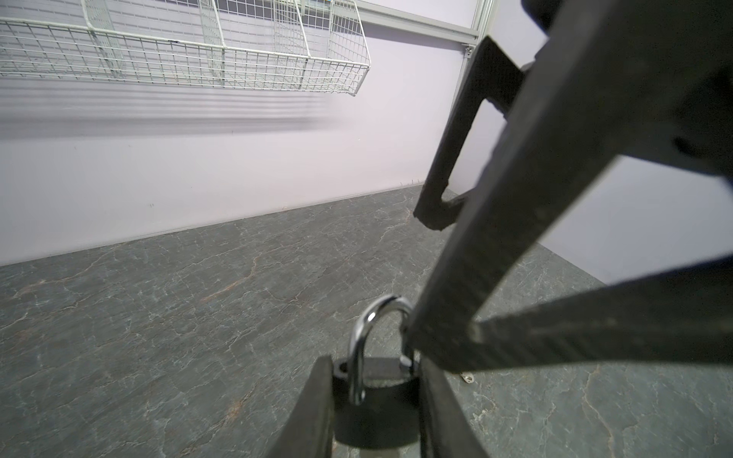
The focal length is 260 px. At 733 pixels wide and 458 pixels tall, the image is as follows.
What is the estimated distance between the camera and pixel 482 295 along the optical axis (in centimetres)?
4.8

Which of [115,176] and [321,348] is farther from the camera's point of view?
[115,176]

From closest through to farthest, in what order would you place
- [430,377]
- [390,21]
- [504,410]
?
[430,377] → [504,410] → [390,21]

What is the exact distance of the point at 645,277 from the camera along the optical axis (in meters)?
0.048

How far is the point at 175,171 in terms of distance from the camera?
48.9cm

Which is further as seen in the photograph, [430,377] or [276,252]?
[276,252]

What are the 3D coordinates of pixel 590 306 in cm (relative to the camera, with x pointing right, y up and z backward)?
(4.1, -1.4, -4.8)

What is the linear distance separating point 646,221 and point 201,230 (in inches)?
34.61

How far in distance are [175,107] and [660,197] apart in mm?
903

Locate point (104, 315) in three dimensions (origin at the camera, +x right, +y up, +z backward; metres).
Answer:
(-0.360, -0.113, -0.346)

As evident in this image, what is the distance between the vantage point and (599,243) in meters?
0.564

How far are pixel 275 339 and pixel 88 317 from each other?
0.810 ft

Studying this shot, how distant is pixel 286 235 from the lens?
0.534m

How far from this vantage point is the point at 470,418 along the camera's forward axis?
302 millimetres

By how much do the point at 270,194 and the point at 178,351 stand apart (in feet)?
1.174

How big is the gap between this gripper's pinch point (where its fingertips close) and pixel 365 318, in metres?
0.022

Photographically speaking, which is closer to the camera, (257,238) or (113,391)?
(113,391)

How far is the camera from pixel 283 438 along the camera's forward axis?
0.199ft

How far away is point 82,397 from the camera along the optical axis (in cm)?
27.1

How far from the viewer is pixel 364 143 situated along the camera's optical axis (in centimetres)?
69.3

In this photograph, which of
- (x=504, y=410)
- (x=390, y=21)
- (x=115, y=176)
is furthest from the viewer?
(x=390, y=21)

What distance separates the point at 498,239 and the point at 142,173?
0.610 metres

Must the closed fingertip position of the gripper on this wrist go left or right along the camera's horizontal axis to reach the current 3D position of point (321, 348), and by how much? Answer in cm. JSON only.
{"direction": "left", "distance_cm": 6.6}

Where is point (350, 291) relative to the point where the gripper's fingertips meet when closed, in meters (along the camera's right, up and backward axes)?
(-0.034, -0.053, -0.339)

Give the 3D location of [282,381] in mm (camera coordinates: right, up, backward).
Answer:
(-106, -175, -307)

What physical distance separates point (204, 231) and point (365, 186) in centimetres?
41.6

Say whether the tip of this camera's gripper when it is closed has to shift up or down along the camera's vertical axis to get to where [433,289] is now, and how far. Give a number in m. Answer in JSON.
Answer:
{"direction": "up", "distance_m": 0.039}
